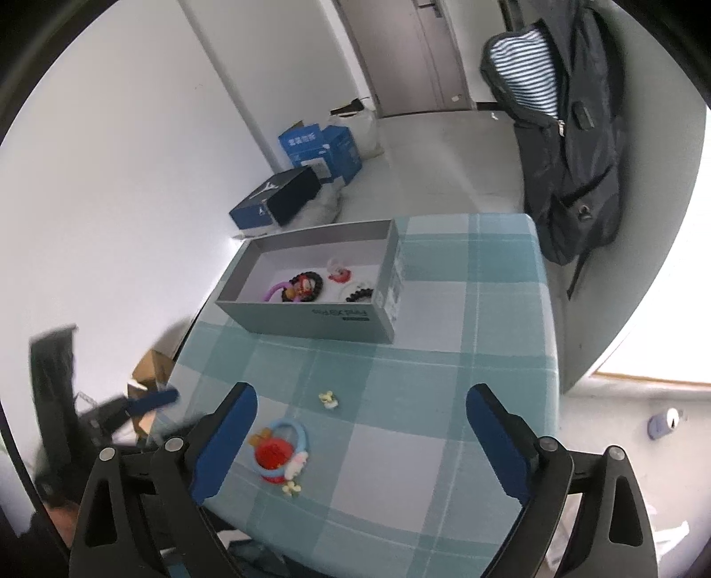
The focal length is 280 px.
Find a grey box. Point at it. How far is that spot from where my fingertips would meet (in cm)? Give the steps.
Where the fingertips would meet: at (365, 383), depth ~ 12.9 cm
Grey box: at (366, 247), depth ~ 28.5 cm
Ahead = object depth - fingertip depth = 28.5 - 12.9 = 15.6 cm
Right of the fingertips ~ 0.3 cm
Down from the fingertips ~ -10.0 cm
Distance = sqrt(ahead**2 + right**2 + down**2) = sqrt(15.6**2 + 0.3**2 + (-10.0)**2) = 18.5 cm
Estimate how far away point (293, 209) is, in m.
1.050
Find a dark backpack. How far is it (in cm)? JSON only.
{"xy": [571, 191], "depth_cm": 28.6}
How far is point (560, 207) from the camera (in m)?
0.301
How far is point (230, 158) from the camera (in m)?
1.008
